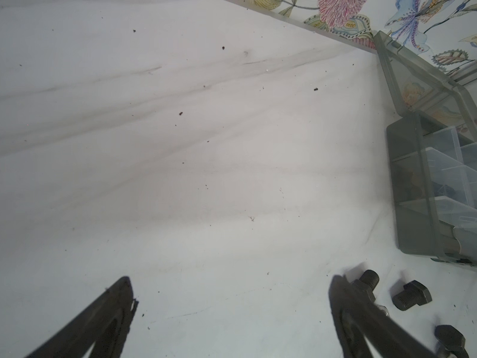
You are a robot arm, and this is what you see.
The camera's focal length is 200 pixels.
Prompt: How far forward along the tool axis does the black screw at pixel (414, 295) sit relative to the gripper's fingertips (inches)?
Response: Measured along the approach axis, the fingertips are short of the black screw at pixel (414, 295) by 3.6 inches.

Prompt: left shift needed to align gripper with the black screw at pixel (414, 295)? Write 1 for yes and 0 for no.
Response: 0

